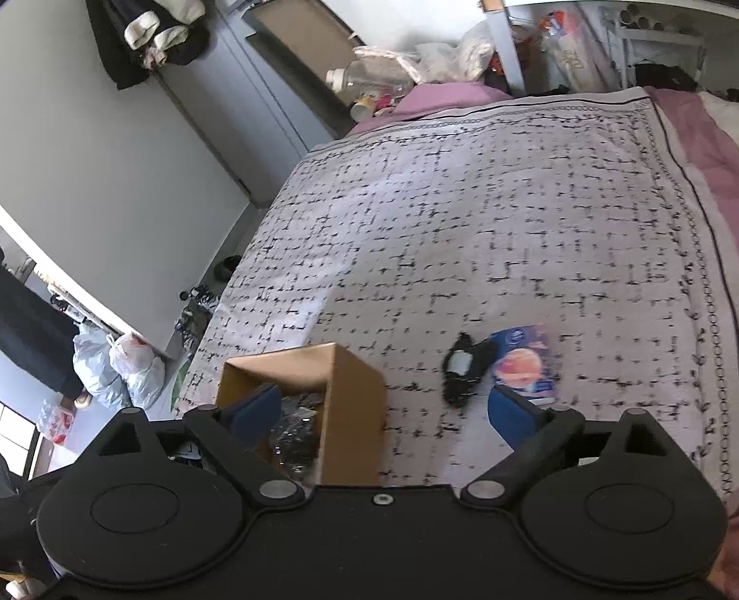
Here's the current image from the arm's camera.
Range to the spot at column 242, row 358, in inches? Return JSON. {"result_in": 13.9}
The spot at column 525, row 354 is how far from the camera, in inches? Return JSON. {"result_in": 11.0}
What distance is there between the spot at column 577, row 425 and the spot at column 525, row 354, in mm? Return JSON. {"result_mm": 222}
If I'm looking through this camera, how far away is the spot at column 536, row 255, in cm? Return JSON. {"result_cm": 35.6}
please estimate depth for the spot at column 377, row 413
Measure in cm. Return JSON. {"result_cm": 31.7}
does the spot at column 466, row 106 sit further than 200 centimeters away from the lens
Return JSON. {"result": false}
